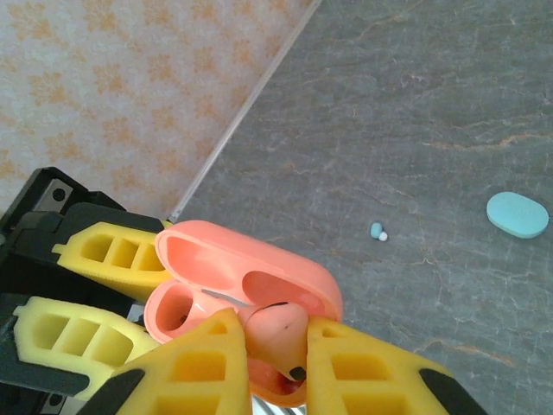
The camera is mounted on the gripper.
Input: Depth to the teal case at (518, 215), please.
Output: 36.9 centimetres
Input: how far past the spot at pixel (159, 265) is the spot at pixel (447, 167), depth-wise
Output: 32.6 centimetres
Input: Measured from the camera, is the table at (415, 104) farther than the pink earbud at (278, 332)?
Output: yes
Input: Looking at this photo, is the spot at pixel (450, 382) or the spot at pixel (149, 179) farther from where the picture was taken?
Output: the spot at pixel (149, 179)
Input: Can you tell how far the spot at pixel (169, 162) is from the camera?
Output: 72.5 centimetres
